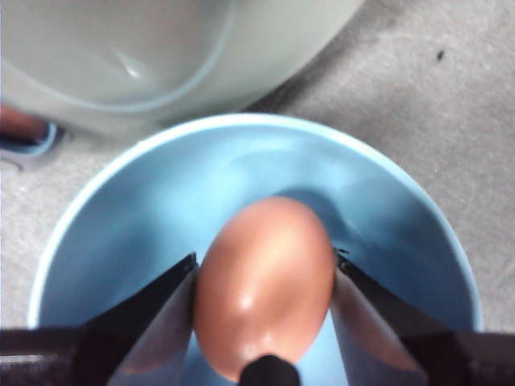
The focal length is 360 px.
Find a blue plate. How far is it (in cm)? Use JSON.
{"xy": [158, 205], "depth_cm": 12.4}
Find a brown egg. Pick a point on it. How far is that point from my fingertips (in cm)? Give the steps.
Where the fingertips would meet: pixel (263, 261), depth ≈ 13.4 cm
Brown egg: pixel (265, 281), depth ≈ 10.3 cm
Ahead = object depth − fingertip depth = 10.3 − 13.4 = -3.1 cm
Right of the fingertips ≈ 0.1 cm
Down from the fingertips ≈ -0.1 cm
Total distance = √(ahead² + right² + down²) = √((-3.1)² + 0.1² + (-0.1)²) = 3.1 cm
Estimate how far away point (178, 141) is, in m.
0.098
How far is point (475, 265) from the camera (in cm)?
15.1
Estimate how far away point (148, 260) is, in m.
0.128
